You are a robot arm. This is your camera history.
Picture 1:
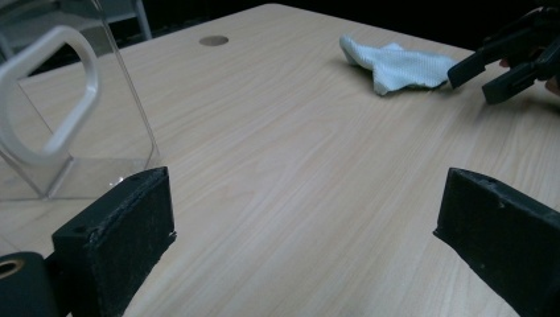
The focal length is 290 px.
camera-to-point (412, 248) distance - 20.3 cm
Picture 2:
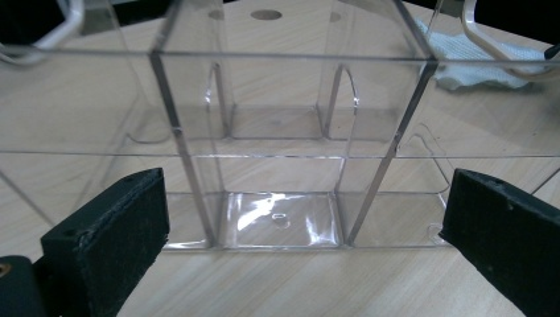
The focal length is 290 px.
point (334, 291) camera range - 15.8 cm
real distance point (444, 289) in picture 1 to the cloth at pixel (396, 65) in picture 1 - 29.9 cm
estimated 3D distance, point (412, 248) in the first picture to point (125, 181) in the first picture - 19.3 cm
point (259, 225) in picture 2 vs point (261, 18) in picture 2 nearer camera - Point (259, 225) in picture 2
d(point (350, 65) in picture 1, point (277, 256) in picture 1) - 32.0 cm
